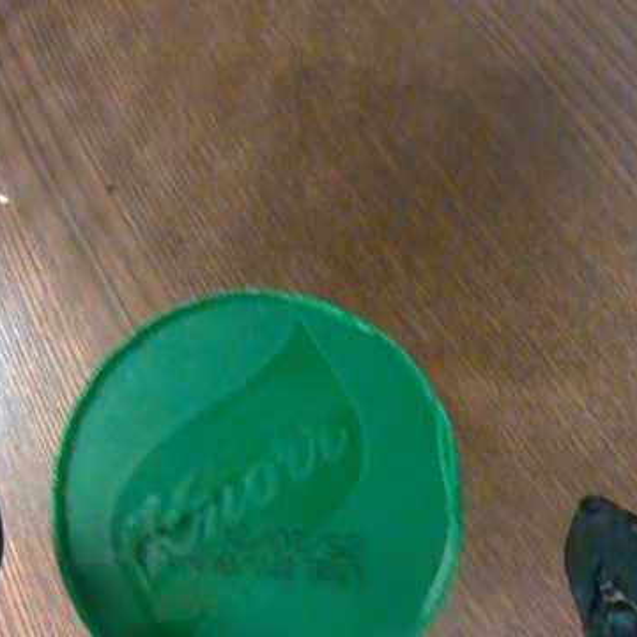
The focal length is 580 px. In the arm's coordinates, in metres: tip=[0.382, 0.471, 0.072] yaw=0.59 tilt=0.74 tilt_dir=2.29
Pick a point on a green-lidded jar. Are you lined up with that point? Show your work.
Green-lidded jar: at (260, 485)
Going straight down, the gripper lands at: (267, 527)
Error right in the image: about -0.001 m
Error up in the image: about 0.006 m
Image right, in the arm's axes = (cos(yaw), sin(yaw)) = (cos(0.59), sin(0.59)) = (0.831, 0.556)
Image up, in the arm's axes = (-sin(yaw), cos(yaw)) = (-0.556, 0.831)
Move = error right * image right + error up * image up = -0.001 * (0.831, 0.556) + 0.006 * (-0.556, 0.831) = (-0.004, 0.004) m
New position = tip + move = (0.382, 0.471) + (-0.004, 0.004) = (0.378, 0.475) m
Length of the move = sqrt((-0.004)^2 + 0.004^2) = 0.006 m
Lined up (within 0.02 m)? 0.006 < 0.02, so yes
